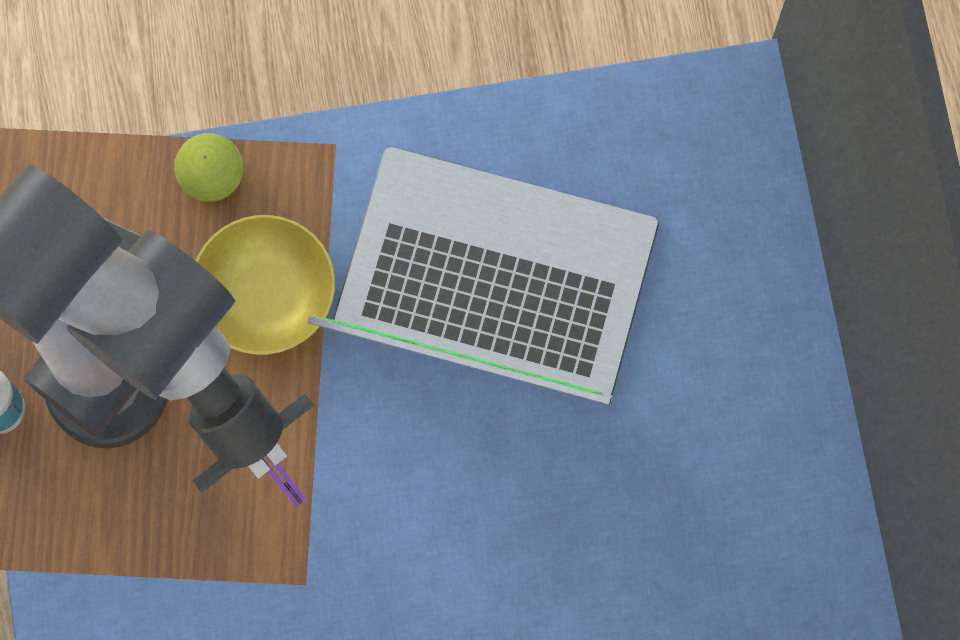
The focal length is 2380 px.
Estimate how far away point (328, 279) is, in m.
2.636
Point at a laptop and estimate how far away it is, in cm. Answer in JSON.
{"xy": [496, 274], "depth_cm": 266.1}
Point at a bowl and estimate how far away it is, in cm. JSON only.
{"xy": [269, 282], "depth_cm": 266.6}
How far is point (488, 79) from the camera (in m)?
3.366
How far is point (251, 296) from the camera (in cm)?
266.2
